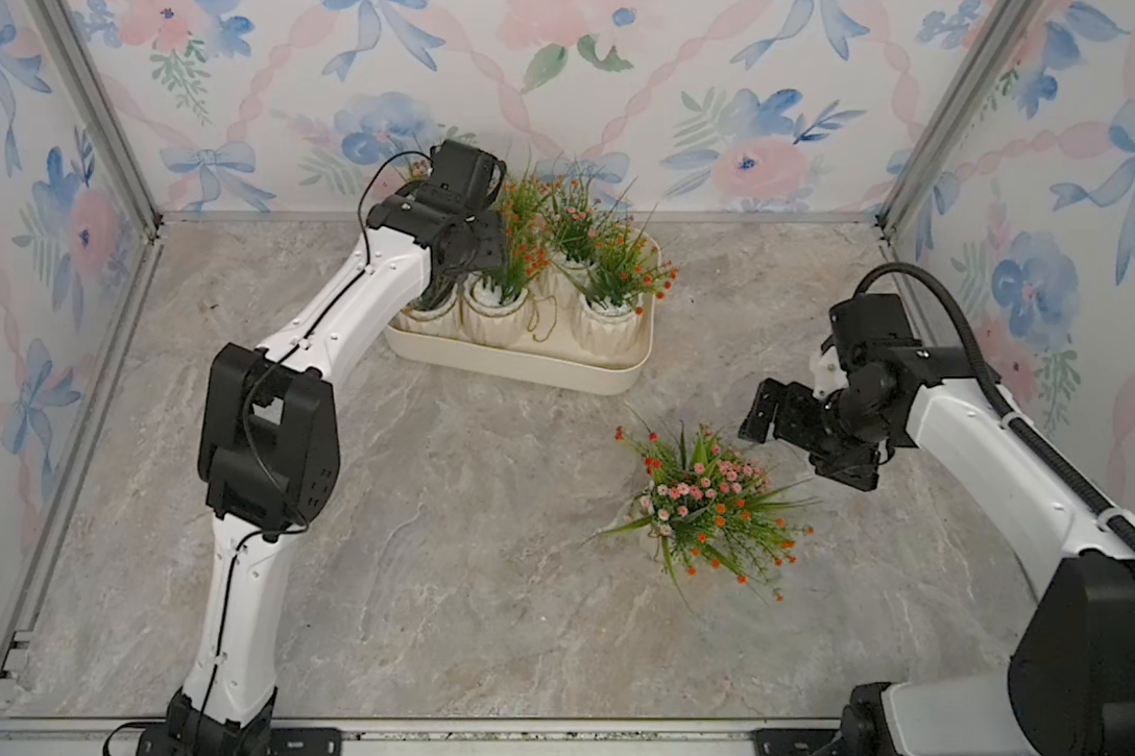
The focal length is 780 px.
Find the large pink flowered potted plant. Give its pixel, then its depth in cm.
(710, 507), 76.3 cm
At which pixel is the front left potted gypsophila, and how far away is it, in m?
(624, 262), 0.983 m
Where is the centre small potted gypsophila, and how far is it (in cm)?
(572, 218), 103.6 cm
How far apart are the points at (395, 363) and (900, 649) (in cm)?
67.1
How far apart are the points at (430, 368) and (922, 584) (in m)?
0.635
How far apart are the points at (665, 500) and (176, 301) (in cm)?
74.2
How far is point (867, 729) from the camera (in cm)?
67.4
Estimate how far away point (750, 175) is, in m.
1.213
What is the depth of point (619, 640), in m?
0.841
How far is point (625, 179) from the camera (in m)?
1.223
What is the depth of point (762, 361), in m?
1.070
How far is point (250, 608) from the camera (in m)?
0.612
